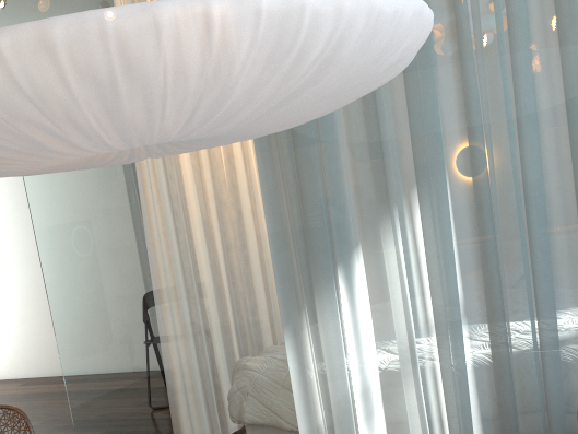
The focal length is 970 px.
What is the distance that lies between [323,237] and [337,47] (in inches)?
63.7

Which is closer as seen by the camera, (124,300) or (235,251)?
(235,251)

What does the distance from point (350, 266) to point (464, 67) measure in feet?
2.51

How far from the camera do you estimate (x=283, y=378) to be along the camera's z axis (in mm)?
3621

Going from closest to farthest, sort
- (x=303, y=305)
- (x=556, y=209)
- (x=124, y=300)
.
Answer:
(x=556, y=209) < (x=303, y=305) < (x=124, y=300)

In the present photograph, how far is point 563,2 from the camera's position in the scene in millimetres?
3040

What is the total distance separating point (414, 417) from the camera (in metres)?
3.38

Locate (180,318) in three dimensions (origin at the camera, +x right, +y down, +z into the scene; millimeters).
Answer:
(-430, 401, 3816)

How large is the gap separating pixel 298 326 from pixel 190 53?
6.44ft

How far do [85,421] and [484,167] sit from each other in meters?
2.05

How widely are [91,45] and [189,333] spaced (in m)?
2.26

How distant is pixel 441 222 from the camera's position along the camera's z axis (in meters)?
3.27

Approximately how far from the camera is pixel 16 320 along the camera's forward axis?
28.6 ft

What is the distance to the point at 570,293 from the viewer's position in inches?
122

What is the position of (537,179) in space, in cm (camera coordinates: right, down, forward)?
(77, -11, 312)

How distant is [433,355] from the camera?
10.9 feet

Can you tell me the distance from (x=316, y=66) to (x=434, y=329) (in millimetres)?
1602

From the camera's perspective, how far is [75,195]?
13.1 feet

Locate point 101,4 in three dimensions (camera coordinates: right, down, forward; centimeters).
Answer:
(-72, -80, 383)

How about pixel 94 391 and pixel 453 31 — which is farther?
pixel 94 391

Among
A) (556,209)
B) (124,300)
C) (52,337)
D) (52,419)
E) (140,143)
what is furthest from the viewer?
(52,337)

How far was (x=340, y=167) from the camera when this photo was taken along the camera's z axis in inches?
135

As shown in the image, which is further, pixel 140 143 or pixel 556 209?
pixel 556 209
